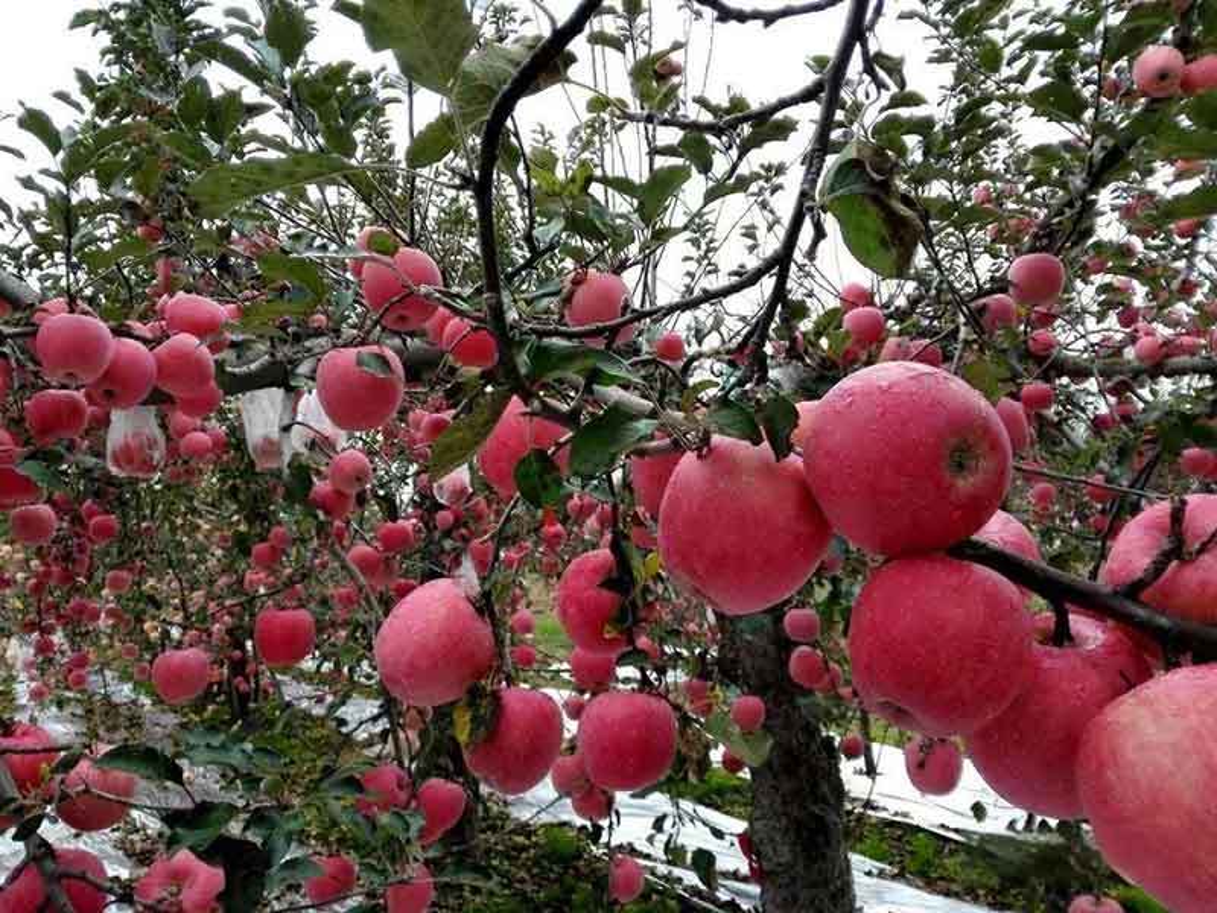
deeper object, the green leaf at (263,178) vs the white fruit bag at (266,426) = The white fruit bag.
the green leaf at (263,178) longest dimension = 8.2 centimetres.
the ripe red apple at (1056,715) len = 8.2 centimetres.
